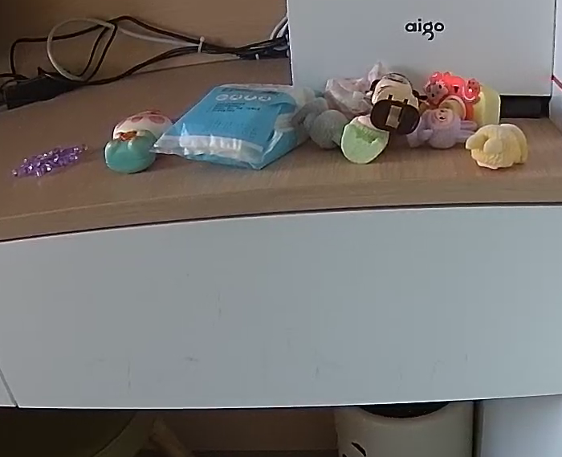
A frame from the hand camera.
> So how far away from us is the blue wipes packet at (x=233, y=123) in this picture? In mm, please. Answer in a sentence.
Relative to the camera, the blue wipes packet at (x=233, y=123) sits at a depth of 396 mm.
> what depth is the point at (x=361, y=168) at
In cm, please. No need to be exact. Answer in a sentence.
The camera sees the point at (x=361, y=168) at a depth of 38 cm.
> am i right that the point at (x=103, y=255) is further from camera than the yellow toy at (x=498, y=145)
yes
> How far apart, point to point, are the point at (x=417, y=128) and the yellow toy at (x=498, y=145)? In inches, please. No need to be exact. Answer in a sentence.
The straight-line distance between the point at (x=417, y=128) and the yellow toy at (x=498, y=145) is 3 in.
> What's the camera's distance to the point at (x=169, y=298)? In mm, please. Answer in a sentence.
The camera is separated from the point at (x=169, y=298) by 420 mm.
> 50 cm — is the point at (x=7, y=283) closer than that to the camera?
yes
